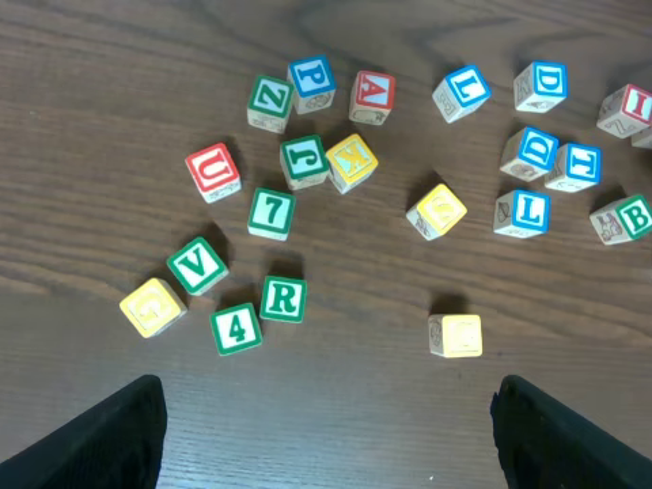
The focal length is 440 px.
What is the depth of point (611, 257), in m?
0.383
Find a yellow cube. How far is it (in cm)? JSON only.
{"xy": [454, 328], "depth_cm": 32.5}
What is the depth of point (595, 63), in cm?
41.0
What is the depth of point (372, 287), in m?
0.351
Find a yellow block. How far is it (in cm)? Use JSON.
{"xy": [352, 158], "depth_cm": 33.2}
